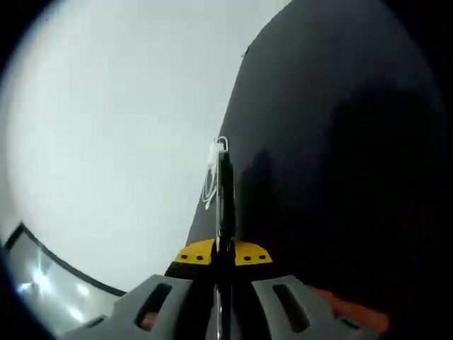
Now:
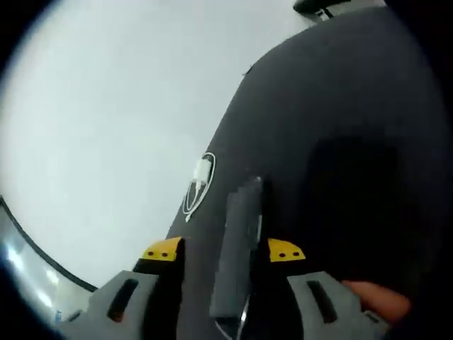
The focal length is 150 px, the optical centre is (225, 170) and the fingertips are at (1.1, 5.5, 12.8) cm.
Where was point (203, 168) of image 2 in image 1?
[216, 151]
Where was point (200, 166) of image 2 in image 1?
[213, 150]
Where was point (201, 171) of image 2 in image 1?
[215, 155]
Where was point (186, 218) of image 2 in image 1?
[206, 206]
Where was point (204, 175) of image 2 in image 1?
[218, 159]
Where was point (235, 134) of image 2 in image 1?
[243, 114]
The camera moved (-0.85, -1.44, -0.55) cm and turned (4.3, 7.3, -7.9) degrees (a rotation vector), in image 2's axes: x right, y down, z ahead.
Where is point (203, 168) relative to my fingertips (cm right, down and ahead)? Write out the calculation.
In image 1: (216, 151)
Lens distortion: small
Without the rotation = (216, 151) rotated by (-4.3, -7.3, 7.9) degrees = (199, 160)
Disparity in y = 160 - 168 = -8 px, too small to triangulate
Estimated depth: about 32.1 cm
Right of the camera = (x - centre x) * depth / focal length = (203 - 225) * 32.1 / 150 = -4.7 cm
Down from the camera = (y - centre y) * depth / focal length = (168 - 170) * 32.1 / 150 = -0.4 cm
From the fingertips = (right, down, depth) - fingertips = (-4.7, -0.4, 32.1) - (1.1, 5.5, 12.8) = (-5.8, -5.9, 19.3) cm
Would closing now pinch that exact spot? no
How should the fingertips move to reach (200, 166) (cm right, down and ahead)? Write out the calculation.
In image 1: (213, 150)
Lens distortion: small
Without the rotation = (213, 150) rotated by (-4.3, -7.3, 7.9) degrees = (196, 158)
Disparity in y = 158 - 166 = -8 px, too small to triangulate
Estimated depth: about 32.3 cm
Right of the camera: about -5.4 cm
Down from the camera: about -0.7 cm
From the fingertips = (right, down, depth) - fingertips = (-5.4, -0.7, 32.3) - (1.1, 5.5, 12.8) = (-6.5, -6.2, 19.5) cm
Would closing now pinch that exact spot? no
